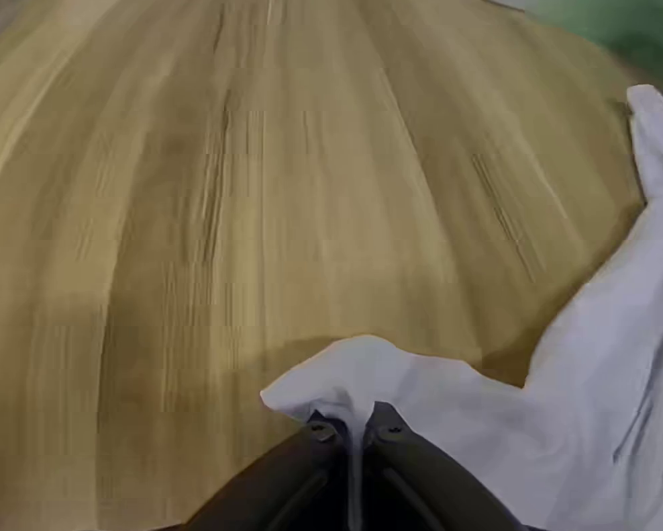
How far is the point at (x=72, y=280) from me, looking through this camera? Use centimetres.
13.7 cm
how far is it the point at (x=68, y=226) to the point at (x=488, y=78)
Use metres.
0.345 m
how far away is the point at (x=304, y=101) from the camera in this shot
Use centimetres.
22.9 cm
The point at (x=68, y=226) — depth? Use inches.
5.8 in
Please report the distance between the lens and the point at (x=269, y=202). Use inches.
7.0 in
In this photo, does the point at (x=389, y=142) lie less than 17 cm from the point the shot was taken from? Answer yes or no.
no
